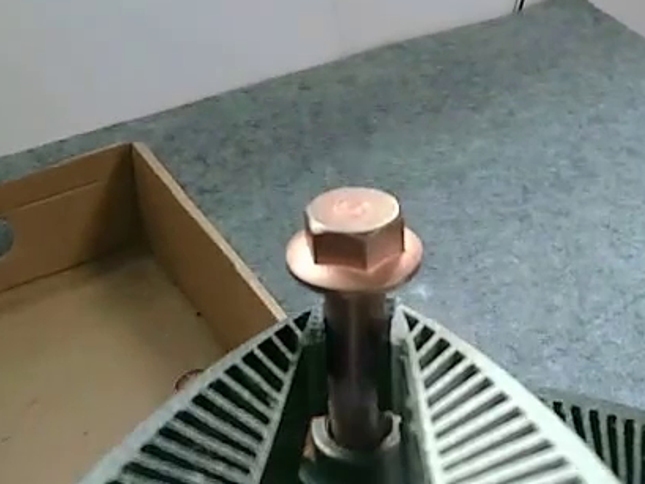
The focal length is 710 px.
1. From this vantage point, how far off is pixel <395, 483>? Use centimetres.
Approximately 13.3cm
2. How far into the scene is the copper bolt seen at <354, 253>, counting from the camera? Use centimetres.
Approximately 11.1cm
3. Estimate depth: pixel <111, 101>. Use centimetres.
Approximately 48.3cm
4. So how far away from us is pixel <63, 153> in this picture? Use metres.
Approximately 0.468m
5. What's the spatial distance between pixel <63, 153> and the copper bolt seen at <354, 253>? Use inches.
Approximately 15.7in
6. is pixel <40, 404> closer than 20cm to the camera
No
